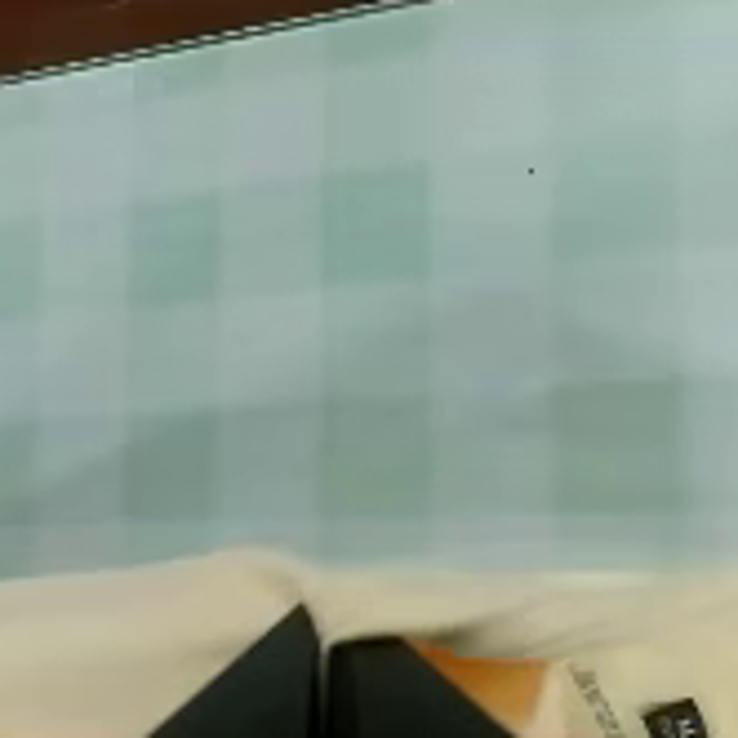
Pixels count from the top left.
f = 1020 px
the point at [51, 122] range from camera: 40.1 cm.
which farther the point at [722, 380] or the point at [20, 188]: The point at [20, 188].
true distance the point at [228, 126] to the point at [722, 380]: 19.4 cm.
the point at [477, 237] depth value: 34.2 cm.
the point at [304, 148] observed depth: 36.7 cm.
